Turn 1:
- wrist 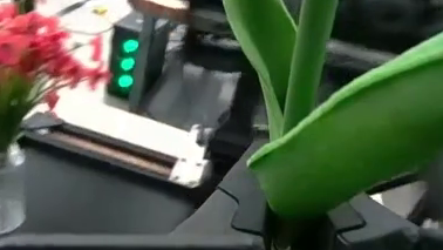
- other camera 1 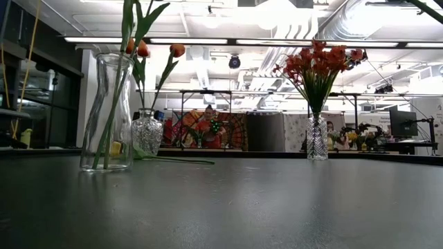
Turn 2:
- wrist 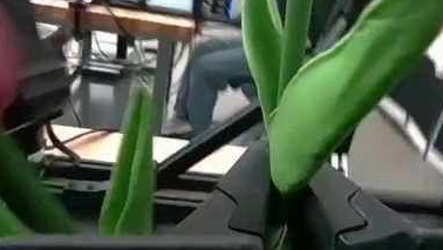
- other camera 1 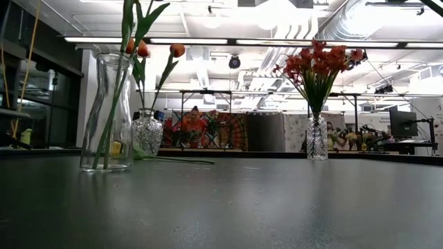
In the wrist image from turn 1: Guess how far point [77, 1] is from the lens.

3.6 metres

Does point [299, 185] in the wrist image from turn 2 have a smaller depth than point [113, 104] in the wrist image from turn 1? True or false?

true

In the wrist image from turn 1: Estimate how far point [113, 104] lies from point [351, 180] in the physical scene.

2.4 metres

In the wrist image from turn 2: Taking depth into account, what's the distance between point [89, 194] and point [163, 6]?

1.2 metres

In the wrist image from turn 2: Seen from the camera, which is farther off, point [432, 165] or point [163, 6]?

point [432, 165]

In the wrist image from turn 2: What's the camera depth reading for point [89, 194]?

0.5 metres

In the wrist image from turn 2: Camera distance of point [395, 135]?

3.0 metres

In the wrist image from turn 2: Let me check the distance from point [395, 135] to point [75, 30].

2.5 metres

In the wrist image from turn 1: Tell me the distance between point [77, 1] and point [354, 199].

3.9 metres

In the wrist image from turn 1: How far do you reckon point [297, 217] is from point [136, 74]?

1.9 metres

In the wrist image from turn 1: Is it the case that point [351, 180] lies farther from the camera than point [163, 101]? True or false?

false

